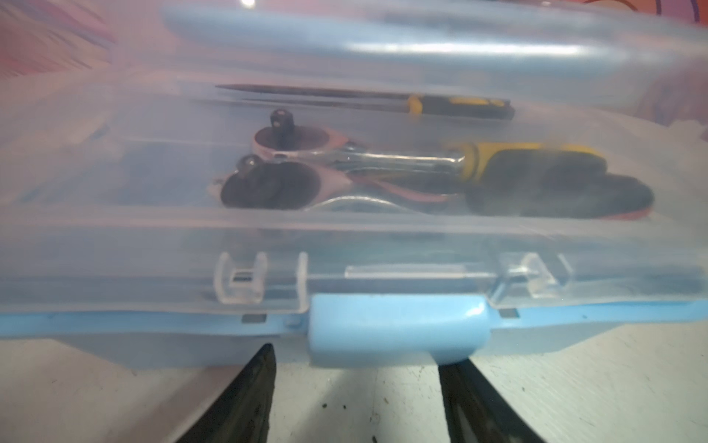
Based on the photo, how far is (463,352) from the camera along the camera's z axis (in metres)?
0.069

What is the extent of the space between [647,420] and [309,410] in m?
0.173

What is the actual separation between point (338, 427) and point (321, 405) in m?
0.011

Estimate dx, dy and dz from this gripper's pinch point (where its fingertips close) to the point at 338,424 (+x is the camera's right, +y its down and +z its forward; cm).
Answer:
(-0.7, 3.9, 2.1)

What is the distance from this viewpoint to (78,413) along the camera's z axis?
0.109 metres

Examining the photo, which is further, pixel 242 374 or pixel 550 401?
pixel 550 401

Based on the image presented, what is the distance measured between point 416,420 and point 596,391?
103 mm

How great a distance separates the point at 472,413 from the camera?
71 millimetres

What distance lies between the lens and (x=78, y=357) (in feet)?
0.399

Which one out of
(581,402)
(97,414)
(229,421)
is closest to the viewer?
(229,421)

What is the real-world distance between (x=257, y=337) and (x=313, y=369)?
0.196ft

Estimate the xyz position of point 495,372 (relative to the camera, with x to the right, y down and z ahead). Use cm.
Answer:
(7.6, 7.9, 13.5)

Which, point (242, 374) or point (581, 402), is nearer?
point (242, 374)

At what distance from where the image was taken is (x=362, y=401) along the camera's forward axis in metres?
0.121

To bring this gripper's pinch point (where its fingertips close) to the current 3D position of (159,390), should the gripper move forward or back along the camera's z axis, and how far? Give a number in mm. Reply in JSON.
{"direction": "forward", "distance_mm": 22}

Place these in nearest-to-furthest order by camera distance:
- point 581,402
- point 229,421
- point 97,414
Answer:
point 229,421 → point 97,414 → point 581,402

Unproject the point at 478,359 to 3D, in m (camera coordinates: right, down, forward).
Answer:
(0.069, 0.074, 0.139)

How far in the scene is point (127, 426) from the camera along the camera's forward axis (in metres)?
0.108

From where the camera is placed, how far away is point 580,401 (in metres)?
0.130

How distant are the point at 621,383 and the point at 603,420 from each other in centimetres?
2.7

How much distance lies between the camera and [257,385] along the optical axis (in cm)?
7.6

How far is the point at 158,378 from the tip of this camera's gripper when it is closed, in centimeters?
10.0

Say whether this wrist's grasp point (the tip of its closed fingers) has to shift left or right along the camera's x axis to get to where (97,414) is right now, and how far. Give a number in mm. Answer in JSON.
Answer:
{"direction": "left", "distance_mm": 113}

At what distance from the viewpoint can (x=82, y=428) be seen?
0.347 ft

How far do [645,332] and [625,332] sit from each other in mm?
14

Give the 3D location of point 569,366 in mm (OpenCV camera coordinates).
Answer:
(122, 79, 141)
